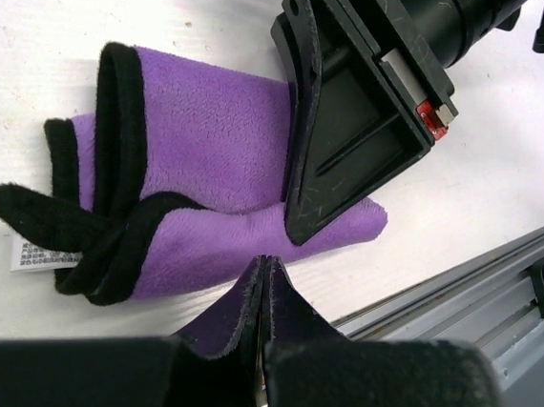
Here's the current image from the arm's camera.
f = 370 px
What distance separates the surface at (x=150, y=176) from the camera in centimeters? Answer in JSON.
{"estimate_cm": 15.7}
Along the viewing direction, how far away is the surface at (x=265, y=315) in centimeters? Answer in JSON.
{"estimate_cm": 9.0}
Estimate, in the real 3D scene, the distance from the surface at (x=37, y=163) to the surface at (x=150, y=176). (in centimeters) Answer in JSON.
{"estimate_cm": 5.1}
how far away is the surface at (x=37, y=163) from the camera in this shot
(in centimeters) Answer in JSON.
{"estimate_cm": 16.3}
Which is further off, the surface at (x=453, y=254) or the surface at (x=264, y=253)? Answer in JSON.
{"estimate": "surface at (x=453, y=254)"}
